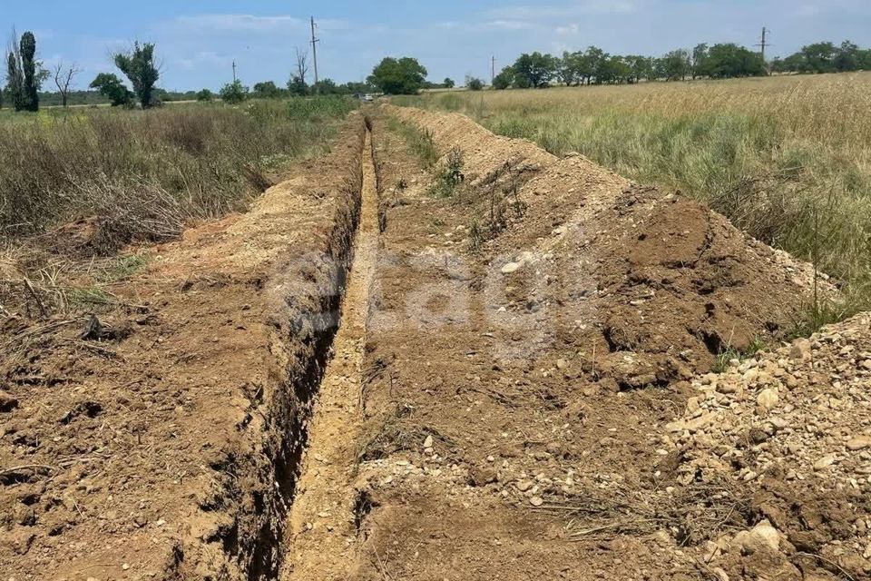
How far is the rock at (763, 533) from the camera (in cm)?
256.1
